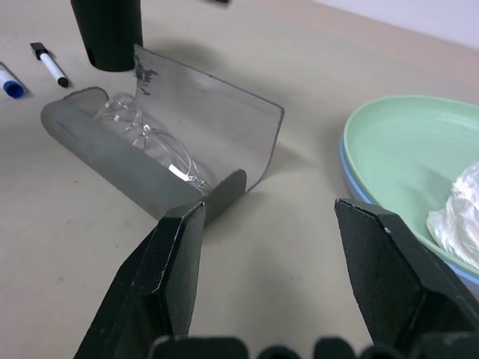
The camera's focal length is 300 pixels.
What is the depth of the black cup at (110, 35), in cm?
27.0
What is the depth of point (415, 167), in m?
0.230
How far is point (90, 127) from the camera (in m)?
0.183
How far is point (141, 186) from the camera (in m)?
0.161
